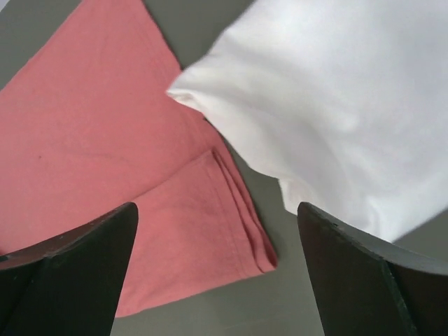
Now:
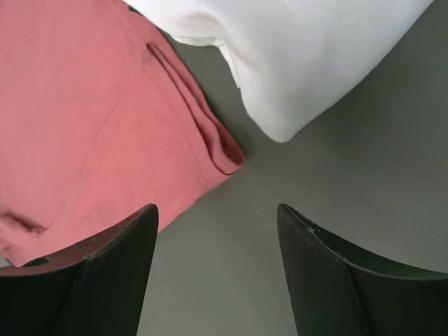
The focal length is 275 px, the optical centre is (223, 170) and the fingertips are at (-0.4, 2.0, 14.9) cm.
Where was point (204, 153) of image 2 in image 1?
[248, 253]
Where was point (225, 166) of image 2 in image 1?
[264, 267]
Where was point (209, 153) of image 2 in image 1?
[253, 254]
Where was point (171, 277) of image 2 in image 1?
out of view
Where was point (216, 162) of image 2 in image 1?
[258, 263]
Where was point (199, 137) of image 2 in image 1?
[245, 238]
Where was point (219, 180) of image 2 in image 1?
[253, 275]
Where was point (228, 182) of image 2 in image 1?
[261, 278]
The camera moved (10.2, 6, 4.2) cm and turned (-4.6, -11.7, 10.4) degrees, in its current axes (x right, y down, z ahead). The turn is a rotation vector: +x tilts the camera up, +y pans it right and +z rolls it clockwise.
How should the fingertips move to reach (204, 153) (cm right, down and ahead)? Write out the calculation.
In image 1: (248, 253)
Lens distortion: small
With the camera's turn undone = (248, 253) rotated by (4.6, 11.7, -10.4) degrees = (318, 222)
Parallax in x = 318 - 204 = 114 px
Pixels from centre = 318 - 223 = 95 px
Depth = (focal length * move right - pixels from centre * move ahead) / parallax = (275 * 10.2 - 95 * 4.2) / 114 = (2805 - 399) / 114 = 2406 / 114 = 21.1 cm
Right of the camera = (x - centre x) * depth / focal length = (204 - 223) * 21.1 / 275 = -1.5 cm
Down from the camera = (y - centre y) * depth / focal length = (153 - 170) * 21.1 / 275 = -1.3 cm
Offset = (right, down, depth) - fingertips = (-1.5, -1.3, 21.1) - (-0.4, 2.0, 14.9) = (-1.1, -3.3, 6.2) cm
Between the fingers? no
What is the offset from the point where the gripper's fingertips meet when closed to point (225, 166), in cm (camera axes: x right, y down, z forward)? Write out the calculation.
In image 1: (264, 267)
Lens distortion: small
With the camera's turn undone = (264, 267) rotated by (4.6, 11.7, -10.4) degrees = (338, 233)
Parallax in x = 338 - 225 = 113 px
Pixels from centre = 338 - 223 = 115 px
Depth = (focal length * move right - pixels from centre * move ahead) / parallax = (275 * 10.2 - 115 * 4.2) / 113 = (2805 - 483) / 113 = 2322 / 113 = 20.5 cm
Right of the camera = (x - centre x) * depth / focal length = (225 - 223) * 20.5 / 275 = 0.1 cm
Down from the camera = (y - centre y) * depth / focal length = (166 - 170) * 20.5 / 275 = -0.3 cm
Offset = (right, down, depth) - fingertips = (0.1, -0.3, 20.5) - (-0.4, 2.0, 14.9) = (0.5, -2.3, 5.6) cm
Between the fingers? no
